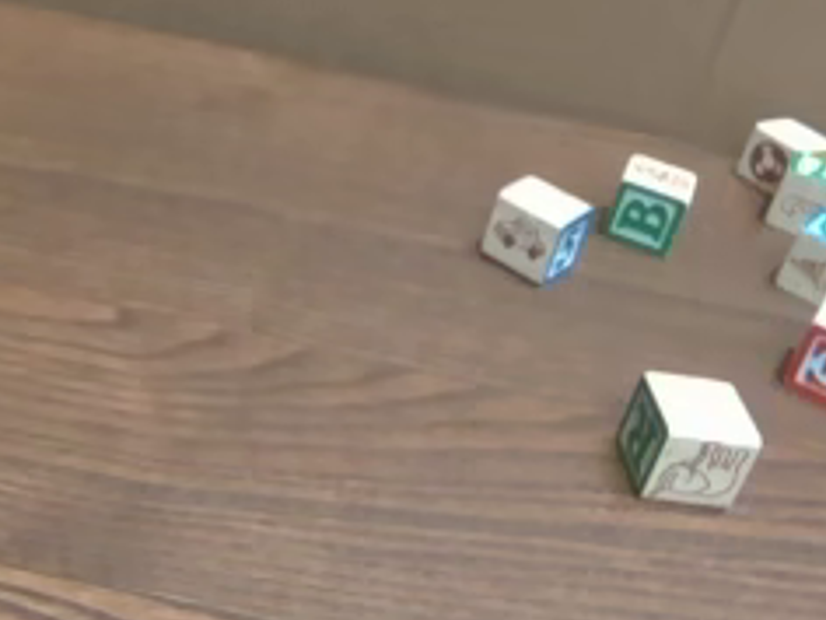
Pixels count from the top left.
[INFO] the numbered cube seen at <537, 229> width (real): 38 millimeters
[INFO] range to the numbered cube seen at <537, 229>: 451 millimeters
